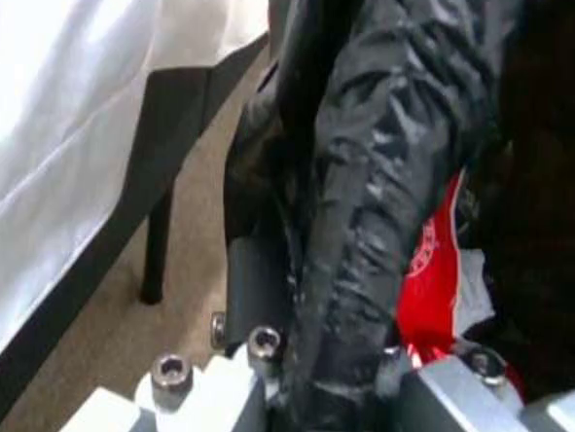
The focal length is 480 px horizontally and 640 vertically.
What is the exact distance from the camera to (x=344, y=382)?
0.279 ft

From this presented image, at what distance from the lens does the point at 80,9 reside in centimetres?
11.2

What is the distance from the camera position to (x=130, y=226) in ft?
1.15

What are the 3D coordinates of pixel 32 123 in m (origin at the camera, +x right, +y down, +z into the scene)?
(-0.063, -0.017, 0.113)

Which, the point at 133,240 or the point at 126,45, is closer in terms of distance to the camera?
the point at 126,45

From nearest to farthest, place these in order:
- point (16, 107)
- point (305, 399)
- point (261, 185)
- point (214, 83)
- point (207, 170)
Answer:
point (305, 399) < point (16, 107) < point (261, 185) < point (214, 83) < point (207, 170)

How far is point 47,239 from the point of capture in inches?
5.65

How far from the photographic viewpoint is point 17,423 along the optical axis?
0.43 m

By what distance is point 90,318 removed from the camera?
1.717 feet

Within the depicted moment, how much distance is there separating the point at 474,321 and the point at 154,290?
14.50 inches

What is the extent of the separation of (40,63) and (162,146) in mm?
252

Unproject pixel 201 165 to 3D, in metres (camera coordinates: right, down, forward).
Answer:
(-0.134, -0.059, 0.732)

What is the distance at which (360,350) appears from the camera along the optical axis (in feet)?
0.28

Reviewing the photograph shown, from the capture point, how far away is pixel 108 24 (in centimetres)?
12.4

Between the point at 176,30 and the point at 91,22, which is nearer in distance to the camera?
the point at 91,22

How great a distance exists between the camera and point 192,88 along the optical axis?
0.38 m

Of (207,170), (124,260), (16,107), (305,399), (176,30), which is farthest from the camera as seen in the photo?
(207,170)

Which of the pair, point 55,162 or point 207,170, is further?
point 207,170

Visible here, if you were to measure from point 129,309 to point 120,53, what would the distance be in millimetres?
448

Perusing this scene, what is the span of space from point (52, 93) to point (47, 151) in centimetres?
1.6

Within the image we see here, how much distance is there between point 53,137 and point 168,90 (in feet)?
0.68

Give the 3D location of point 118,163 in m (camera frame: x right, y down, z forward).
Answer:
(-0.062, -0.014, 0.171)

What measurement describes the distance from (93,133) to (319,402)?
0.10 m
